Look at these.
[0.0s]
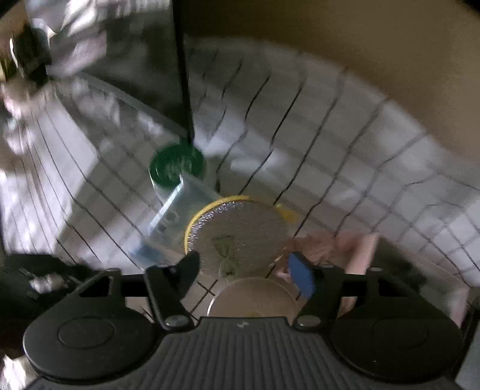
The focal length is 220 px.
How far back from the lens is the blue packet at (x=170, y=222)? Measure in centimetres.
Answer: ~22.1 centimeters
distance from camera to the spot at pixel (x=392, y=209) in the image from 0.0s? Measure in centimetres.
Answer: ~26.0 centimeters
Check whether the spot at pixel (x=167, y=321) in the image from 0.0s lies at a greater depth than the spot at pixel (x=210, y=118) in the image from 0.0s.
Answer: no
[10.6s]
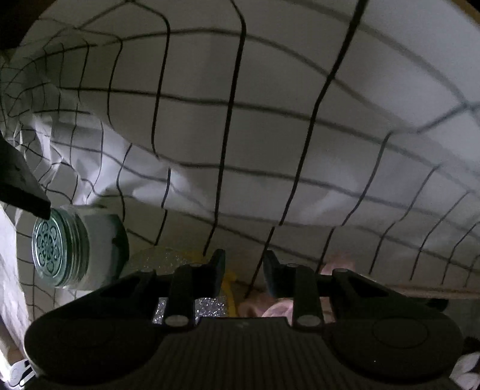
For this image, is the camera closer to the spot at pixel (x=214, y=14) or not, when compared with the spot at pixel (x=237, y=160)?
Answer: yes
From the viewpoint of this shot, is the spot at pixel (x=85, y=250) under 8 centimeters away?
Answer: no
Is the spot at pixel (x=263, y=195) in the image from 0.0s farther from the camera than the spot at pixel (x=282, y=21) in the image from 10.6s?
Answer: yes
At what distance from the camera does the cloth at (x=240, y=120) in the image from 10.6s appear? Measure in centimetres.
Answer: ~11.5 centimeters
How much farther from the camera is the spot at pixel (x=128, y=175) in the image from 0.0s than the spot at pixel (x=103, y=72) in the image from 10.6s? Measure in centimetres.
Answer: 21.0 centimeters
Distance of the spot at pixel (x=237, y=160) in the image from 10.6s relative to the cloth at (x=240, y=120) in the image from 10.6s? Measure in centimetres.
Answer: ~2.4 centimeters
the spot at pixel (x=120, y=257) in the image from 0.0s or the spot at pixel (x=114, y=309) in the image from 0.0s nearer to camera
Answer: the spot at pixel (x=114, y=309) in the image from 0.0s
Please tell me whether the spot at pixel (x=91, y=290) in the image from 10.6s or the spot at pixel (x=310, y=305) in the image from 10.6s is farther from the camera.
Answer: the spot at pixel (x=91, y=290) in the image from 10.6s
